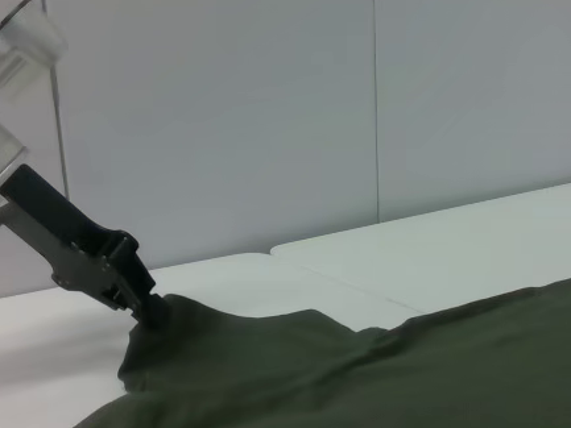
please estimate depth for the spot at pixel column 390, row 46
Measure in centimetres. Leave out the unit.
98.9

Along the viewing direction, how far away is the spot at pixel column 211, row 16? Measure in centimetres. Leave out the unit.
85.5

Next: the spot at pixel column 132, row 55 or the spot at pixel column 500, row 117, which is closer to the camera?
spot at pixel column 132, row 55

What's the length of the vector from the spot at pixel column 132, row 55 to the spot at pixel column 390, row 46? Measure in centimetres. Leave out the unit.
33.5

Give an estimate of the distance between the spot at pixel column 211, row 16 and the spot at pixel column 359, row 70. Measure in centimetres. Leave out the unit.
20.6

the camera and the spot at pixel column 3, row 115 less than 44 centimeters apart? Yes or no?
no

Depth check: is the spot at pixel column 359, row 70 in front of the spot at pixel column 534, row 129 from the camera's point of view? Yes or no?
yes

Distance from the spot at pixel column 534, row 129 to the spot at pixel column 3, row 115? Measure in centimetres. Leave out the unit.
73.0

